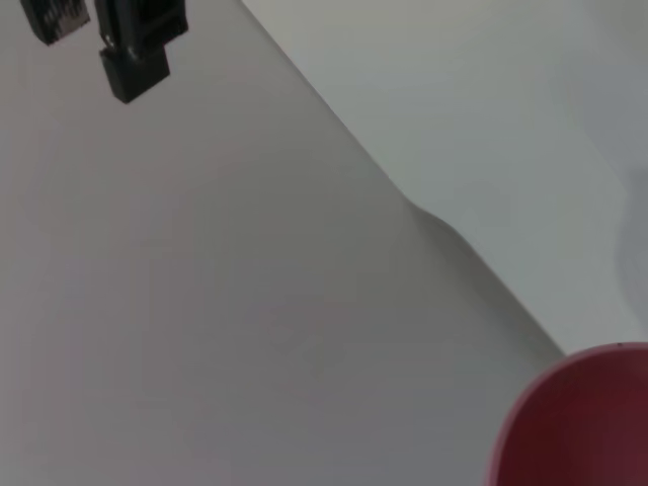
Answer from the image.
does the camera sit more than 160mm from pixel (576, 243)
Write 1 for yes and 0 for no. Answer: 1
Estimate the distance from the camera to pixel (86, 369). Answer: around 396mm
i need the depth for pixel (275, 199) Answer: around 477mm
So how far is pixel (576, 243) from pixel (573, 315)? Answer: around 62mm
How much extra depth does pixel (295, 200) have over pixel (236, 471)? Answer: around 93mm
How far away from the viewer does pixel (573, 315) sit? Answer: around 417mm
